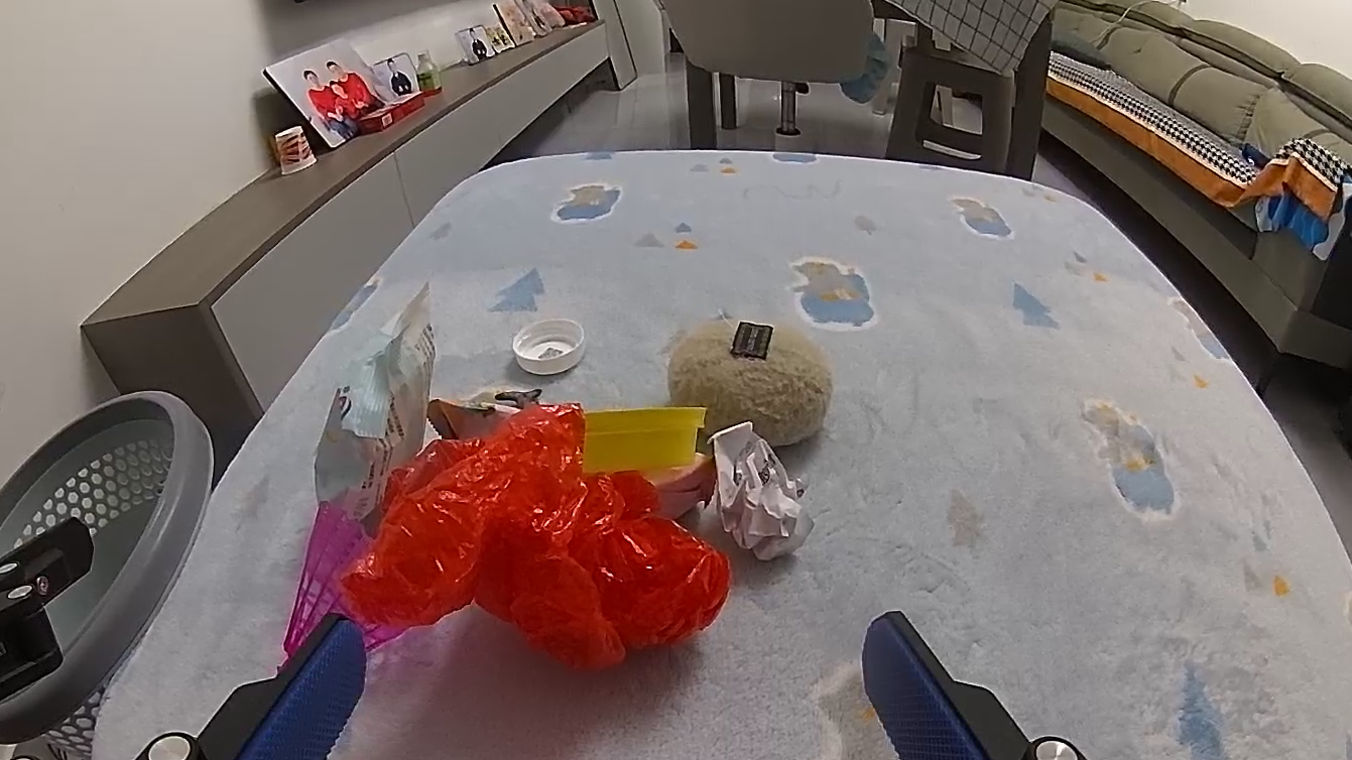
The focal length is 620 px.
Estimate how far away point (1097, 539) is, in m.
0.22
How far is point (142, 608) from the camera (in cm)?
23.0
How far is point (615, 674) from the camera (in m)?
0.21
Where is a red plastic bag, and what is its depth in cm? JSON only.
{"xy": [501, 523], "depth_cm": 15.8}
